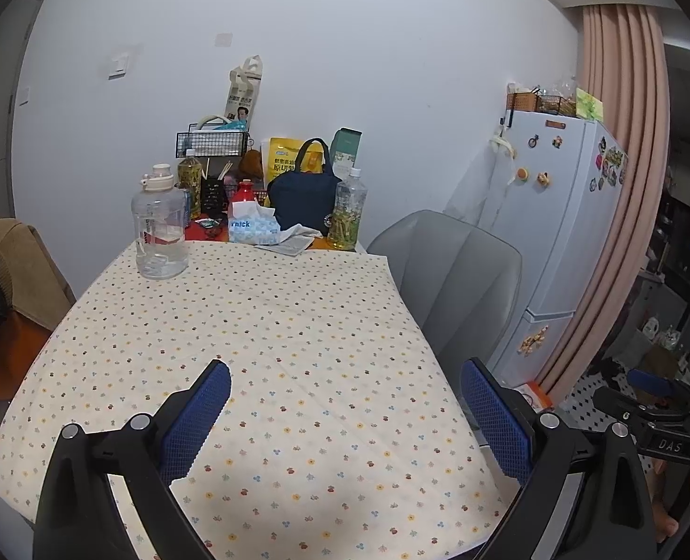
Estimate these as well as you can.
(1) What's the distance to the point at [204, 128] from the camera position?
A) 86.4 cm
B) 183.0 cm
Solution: A
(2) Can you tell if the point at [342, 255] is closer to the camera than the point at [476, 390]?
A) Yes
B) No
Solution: B
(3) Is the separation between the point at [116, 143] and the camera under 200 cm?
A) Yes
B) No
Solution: A
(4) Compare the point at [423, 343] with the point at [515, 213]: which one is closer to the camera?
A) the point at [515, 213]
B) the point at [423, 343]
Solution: B
